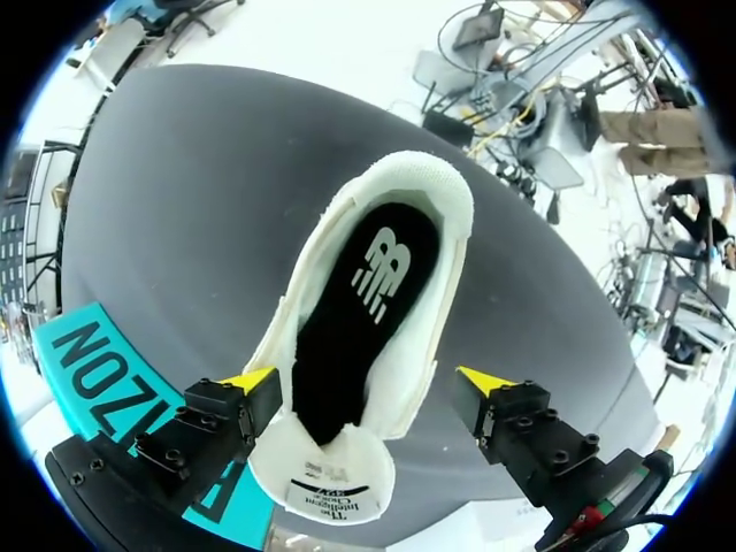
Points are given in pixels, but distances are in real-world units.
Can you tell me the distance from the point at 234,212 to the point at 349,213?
141 millimetres

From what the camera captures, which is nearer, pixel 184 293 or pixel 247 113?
pixel 247 113

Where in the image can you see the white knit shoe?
[443, 201]

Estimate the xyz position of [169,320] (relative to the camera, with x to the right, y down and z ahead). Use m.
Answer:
(-0.227, 0.043, 0.206)

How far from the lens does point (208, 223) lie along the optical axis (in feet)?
0.625

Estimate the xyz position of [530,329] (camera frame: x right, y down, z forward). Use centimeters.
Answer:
(17.0, 5.0, 21.1)

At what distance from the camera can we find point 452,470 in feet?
0.805

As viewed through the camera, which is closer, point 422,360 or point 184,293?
point 422,360

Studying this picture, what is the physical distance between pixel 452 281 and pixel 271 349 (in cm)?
10.1

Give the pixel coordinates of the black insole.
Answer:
[346, 334]

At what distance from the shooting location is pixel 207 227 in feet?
0.627

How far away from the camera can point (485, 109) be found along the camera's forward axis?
704 millimetres

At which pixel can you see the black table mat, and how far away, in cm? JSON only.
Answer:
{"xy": [208, 173], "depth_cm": 18.2}

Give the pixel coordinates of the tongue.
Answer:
[328,489]

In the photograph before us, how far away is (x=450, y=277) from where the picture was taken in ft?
0.394

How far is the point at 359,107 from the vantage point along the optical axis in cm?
17.5

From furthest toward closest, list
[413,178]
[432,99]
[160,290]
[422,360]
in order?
[432,99] > [160,290] > [422,360] > [413,178]

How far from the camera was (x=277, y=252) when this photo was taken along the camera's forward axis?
0.642ft

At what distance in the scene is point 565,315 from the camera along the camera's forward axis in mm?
209

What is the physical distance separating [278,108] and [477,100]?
0.897 meters

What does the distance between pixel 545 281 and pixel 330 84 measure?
1.134 meters

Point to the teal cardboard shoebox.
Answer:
(105,368)
